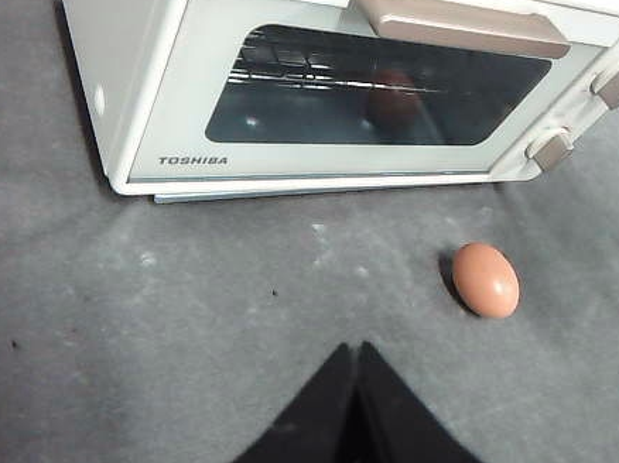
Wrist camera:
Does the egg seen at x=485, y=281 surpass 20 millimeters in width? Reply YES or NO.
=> YES
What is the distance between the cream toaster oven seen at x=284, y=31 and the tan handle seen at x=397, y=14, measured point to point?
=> roughly 5.7 centimeters
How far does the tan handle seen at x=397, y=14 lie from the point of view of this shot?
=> It's roughly 29.3 centimeters from the lens.
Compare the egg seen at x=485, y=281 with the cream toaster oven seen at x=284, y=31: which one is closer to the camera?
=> The cream toaster oven is closer to the camera.
